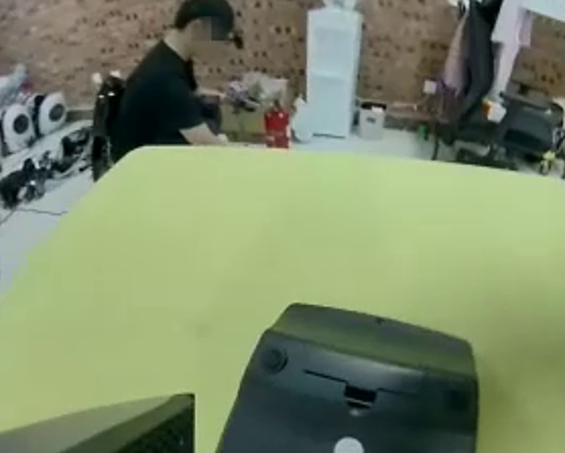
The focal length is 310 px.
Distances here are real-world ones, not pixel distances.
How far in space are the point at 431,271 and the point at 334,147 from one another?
1.911m

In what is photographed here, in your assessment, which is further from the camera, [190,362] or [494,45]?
[494,45]

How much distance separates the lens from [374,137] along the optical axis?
2.044 metres

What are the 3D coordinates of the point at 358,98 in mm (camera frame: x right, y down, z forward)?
(533, -987, 2222)

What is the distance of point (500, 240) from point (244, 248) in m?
0.253

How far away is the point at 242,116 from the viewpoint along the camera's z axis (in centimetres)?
191.6

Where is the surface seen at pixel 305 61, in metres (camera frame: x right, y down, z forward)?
(0.117, -1.239, 2.222)

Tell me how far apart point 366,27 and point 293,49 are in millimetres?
565

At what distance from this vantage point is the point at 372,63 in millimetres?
2040

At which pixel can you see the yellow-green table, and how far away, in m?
(346, 230), 0.292 m

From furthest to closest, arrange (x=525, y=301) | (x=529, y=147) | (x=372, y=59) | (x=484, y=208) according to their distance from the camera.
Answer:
(x=372, y=59) > (x=529, y=147) > (x=484, y=208) > (x=525, y=301)

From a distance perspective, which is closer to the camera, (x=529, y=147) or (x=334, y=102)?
(x=529, y=147)

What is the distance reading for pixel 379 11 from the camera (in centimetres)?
181.2

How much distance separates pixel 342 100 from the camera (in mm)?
1940

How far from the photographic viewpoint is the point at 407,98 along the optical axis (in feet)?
6.863

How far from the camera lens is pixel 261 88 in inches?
82.31

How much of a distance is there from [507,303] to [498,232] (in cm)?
9.4

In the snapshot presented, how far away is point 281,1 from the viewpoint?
200.0cm

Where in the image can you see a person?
(165, 94)
